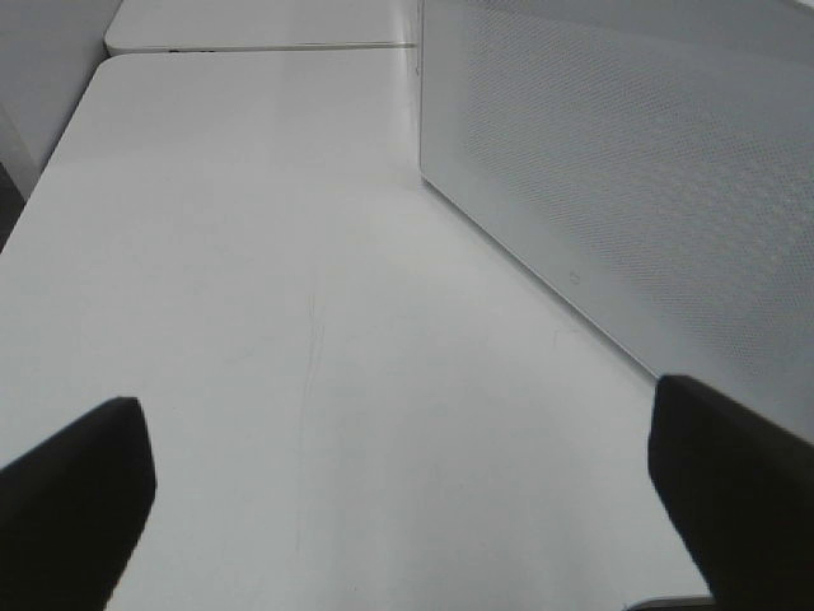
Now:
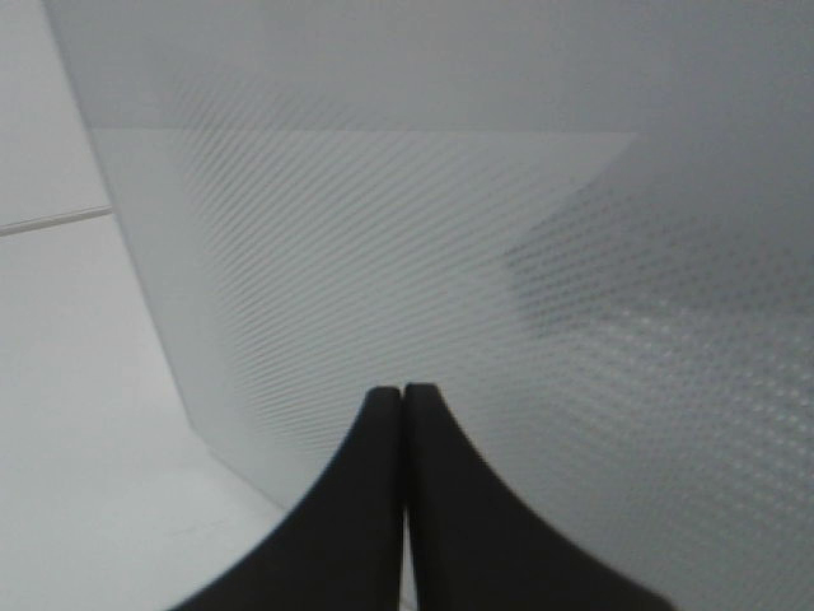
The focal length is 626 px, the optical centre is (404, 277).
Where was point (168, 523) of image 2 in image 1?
[392, 202]
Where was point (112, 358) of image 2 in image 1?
[362, 120]
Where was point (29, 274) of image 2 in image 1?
[312, 64]
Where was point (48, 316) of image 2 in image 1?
[325, 90]
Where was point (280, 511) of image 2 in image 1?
[450, 209]
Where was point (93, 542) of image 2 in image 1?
[354, 202]
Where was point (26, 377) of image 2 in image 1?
[314, 120]
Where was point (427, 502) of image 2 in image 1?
on the gripper
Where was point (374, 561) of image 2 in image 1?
on the gripper
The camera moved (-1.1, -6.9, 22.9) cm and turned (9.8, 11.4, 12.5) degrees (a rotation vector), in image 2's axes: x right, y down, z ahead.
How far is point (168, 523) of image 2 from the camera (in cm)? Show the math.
Same point in image 1: (392, 202)
Lens distortion: small
Corrected for the turn = (392, 202) rotated by (-9.8, -11.4, -12.5) degrees = (262, 327)
Shift in y = 327 - 523 = -196 px
Pixels from centre = 327 - 277 = 50 px
Depth = (focal length · move down - pixels from centre · move ahead) / shift = (626 · (-6.9) - 50 · 22.9) / (-196) = (-4319.4 - 1145) / (-196) = -5464.4 / (-196) = 27.9 cm
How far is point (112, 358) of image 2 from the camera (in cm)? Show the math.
Same point in image 1: (362, 120)
Lens distortion: small
Corrected for the turn = (362, 120) rotated by (-9.8, -11.4, -12.5) degrees = (215, 252)
Shift in y = 252 - 358 = -106 px
Pixels from centre = 252 - 277 = -25 px
Depth = (focal length · move down - pixels from centre · move ahead) / shift = (626 · (-6.9) - (-25) · 22.9) / (-106) = (-4319.4 - (-572.5)) / (-106) = -3746.9 / (-106) = 35.3 cm
